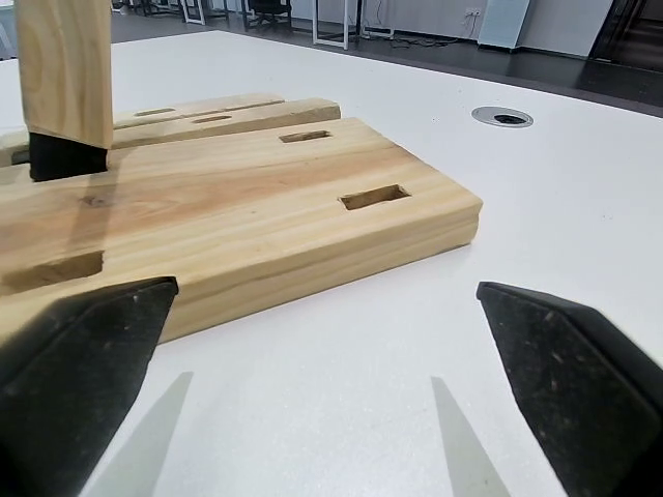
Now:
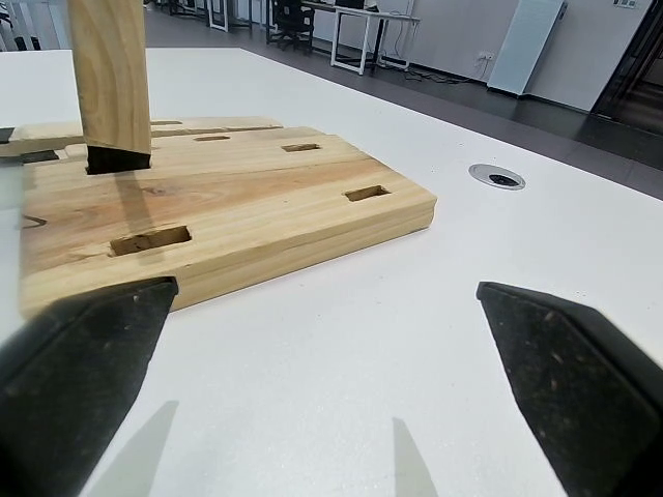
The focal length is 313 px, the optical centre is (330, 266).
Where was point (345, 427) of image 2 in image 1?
[379, 363]
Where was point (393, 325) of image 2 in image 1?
[414, 266]
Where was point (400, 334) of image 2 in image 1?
[423, 274]
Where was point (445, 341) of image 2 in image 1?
[471, 275]
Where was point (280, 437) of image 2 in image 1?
[315, 379]
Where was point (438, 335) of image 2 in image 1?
[463, 271]
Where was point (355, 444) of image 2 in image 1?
[392, 378]
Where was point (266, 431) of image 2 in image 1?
[301, 375]
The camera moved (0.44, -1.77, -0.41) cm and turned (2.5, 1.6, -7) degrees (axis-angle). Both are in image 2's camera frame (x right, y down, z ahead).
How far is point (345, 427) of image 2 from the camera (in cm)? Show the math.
Match in image 1: (379, 363)
Lens distortion: small
Corrected for the turn = (379, 363) rotated by (-2.5, -1.6, 7) degrees = (358, 383)
Shift in y = 383 - 427 = -44 px
Pixels from centre = 383 - 266 = 117 px
Depth = (focal length * move down - pixels from centre * move ahead) / shift = (313 * (-1.77) - 117 * (-0.41)) / (-44) = (-554.01 - (-47.97)) / (-44) = -506.04 / (-44) = 11.5 cm
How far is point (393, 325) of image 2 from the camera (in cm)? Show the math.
Match in image 1: (414, 266)
Lens distortion: small
Corrected for the turn = (414, 266) rotated by (-2.5, -1.6, 7) degrees = (403, 289)
Shift in y = 289 - 325 = -36 px
Pixels from centre = 289 - 266 = 23 px
Depth = (focal length * move down - pixels from centre * move ahead) / shift = (313 * (-1.77) - 23 * (-0.41)) / (-36) = (-554.01 - (-9.43)) / (-36) = -544.58 / (-36) = 15.1 cm
